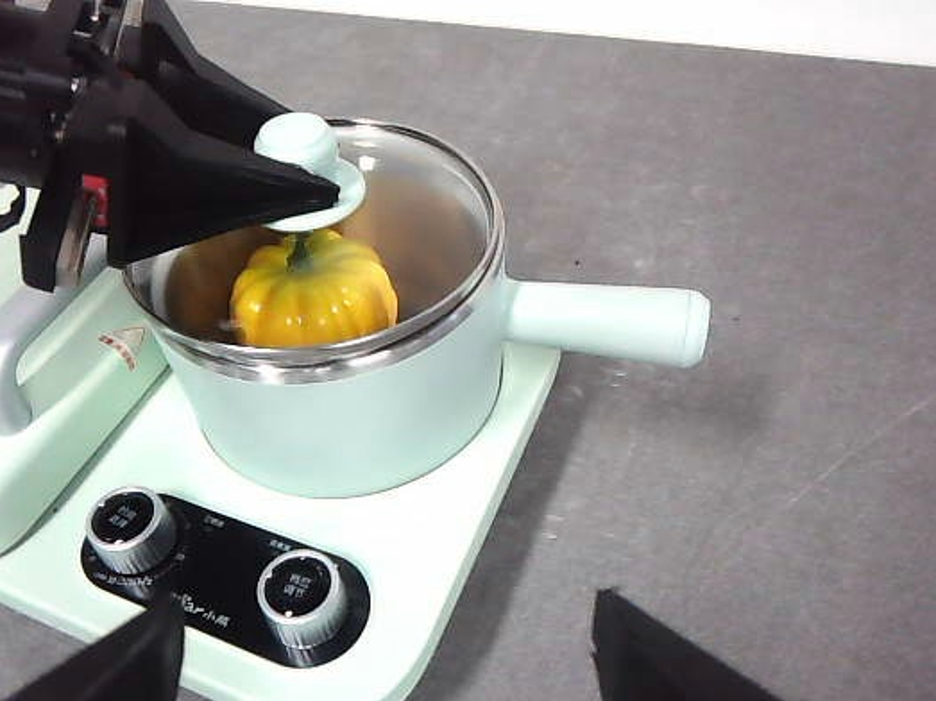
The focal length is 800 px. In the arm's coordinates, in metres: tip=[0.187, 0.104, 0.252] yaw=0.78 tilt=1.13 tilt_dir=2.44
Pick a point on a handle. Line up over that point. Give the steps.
Handle: pixel (634, 322)
Where the gripper would land: below the image
Error right in the image ≈ 0.079 m
Error up in the image ≈ 0.188 m
Image right, in the arm's axes = (cos(yaw), sin(yaw)) = (cos(0.78), sin(0.78)) = (0.711, 0.703)
Image up, in the arm's axes = (-sin(yaw), cos(yaw)) = (-0.703, 0.711)
Move = error right × image right + error up × image up = 0.079 × (0.711, 0.703) + 0.188 × (-0.703, 0.711) = (-0.076, 0.189) m
Target = tip + move = (0.187, 0.104) + (-0.076, 0.189) = (0.111, 0.293) m
Length of the move = √((-0.076)² + 0.189²) = 0.204 m
Lined up before the move (within 0.02 m)? 0.204 ≥ 0.02, so no
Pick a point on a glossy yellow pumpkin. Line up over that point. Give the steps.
Glossy yellow pumpkin: pixel (308, 290)
Where the gripper would land: below the image
Error right in the image ≈ -0.057 m
Error up in the image ≈ 0.238 m
Image right, in the arm's axes = (cos(yaw), sin(yaw)) = (cos(0.78), sin(0.78)) = (0.711, 0.703)
Image up, in the arm's axes = (-sin(yaw), cos(yaw)) = (-0.703, 0.711)
Move = error right × image right + error up × image up = -0.057 × (0.711, 0.703) + 0.238 × (-0.703, 0.711) = (-0.208, 0.129) m
Target = tip + move = (0.187, 0.104) + (-0.208, 0.129) = (-0.021, 0.233) m
Length of the move = √((-0.208)² + 0.129²) = 0.245 m
Lined up before the move (within 0.02 m)? 0.245 ≥ 0.02, so no
